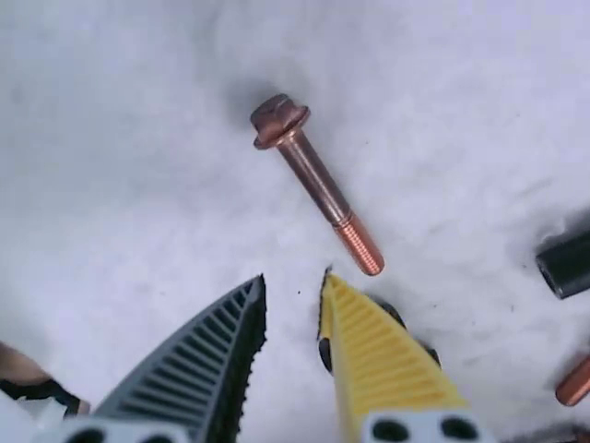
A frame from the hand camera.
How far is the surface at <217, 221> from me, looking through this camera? ~163 millimeters
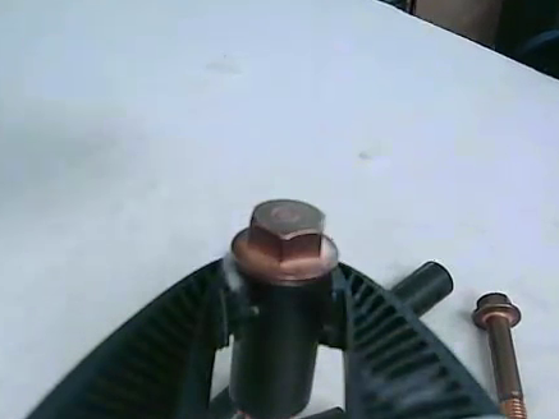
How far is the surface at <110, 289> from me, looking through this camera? ~299 millimeters
